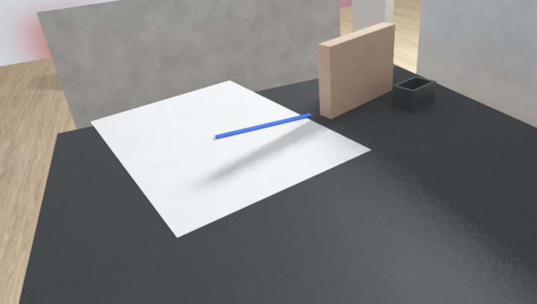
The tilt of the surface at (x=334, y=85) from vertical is 0 degrees.
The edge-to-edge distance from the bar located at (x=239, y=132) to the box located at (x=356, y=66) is 1.8 centimetres.
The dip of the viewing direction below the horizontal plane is 29 degrees.
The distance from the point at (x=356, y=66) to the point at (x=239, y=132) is 26.8 centimetres.
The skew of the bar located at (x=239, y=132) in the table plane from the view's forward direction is 74 degrees.
